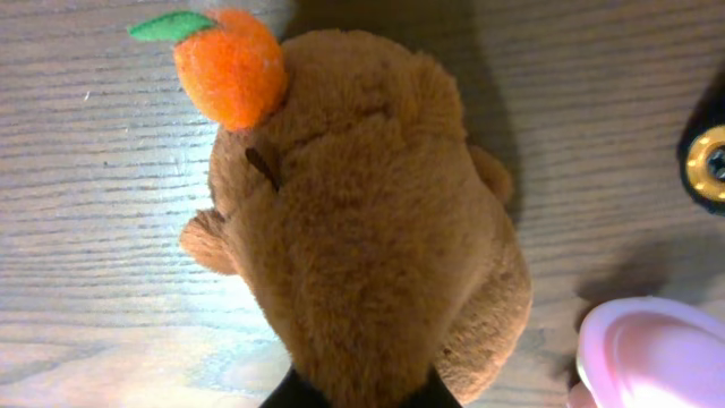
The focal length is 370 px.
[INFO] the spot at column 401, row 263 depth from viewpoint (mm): 73
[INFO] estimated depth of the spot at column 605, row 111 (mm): 118
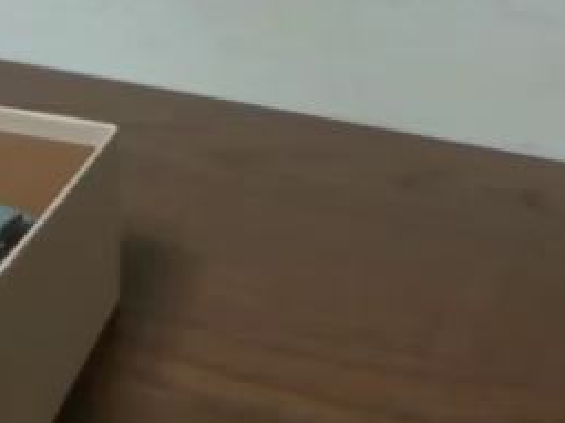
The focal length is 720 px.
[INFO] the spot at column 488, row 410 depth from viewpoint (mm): 343
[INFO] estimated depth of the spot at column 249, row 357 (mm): 358
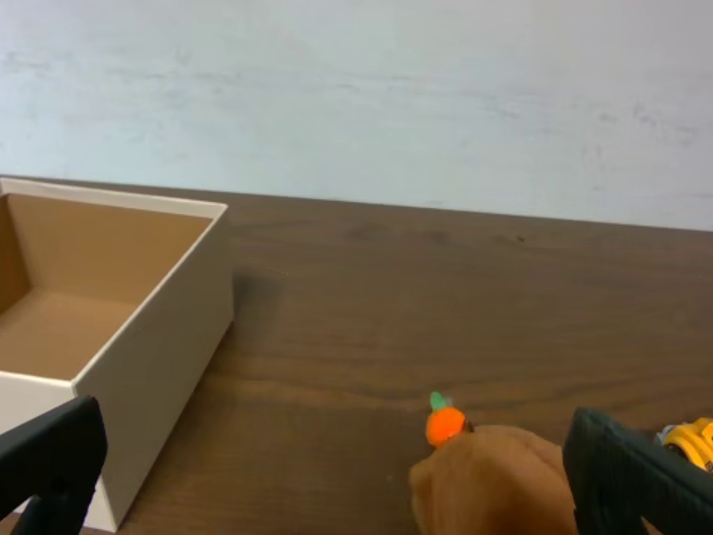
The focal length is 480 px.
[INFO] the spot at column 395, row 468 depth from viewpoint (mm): 286
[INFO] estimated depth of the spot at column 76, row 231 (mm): 365
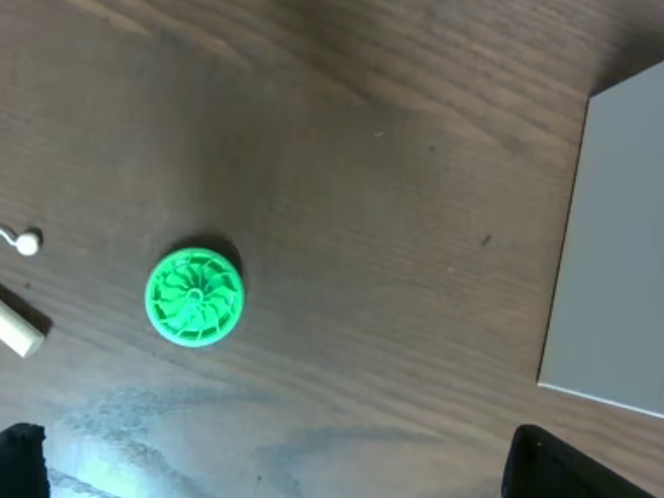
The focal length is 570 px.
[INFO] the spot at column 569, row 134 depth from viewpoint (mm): 377
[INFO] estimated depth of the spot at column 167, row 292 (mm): 287
